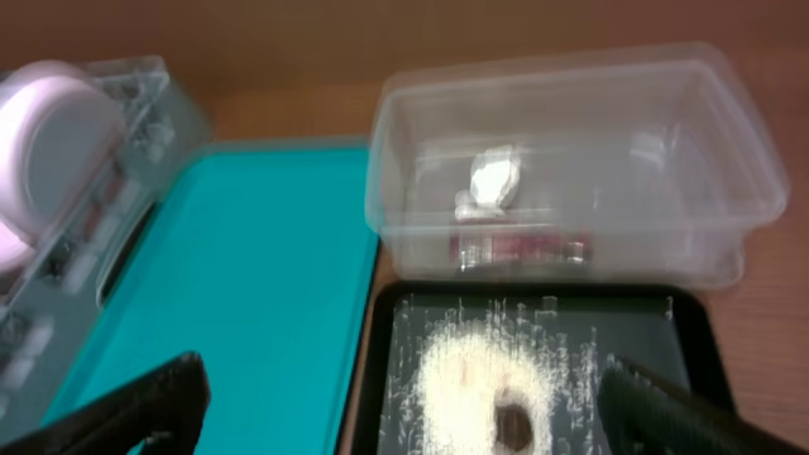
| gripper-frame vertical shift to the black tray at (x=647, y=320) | down by 5.9 in |
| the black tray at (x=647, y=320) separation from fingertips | 13.4 in |
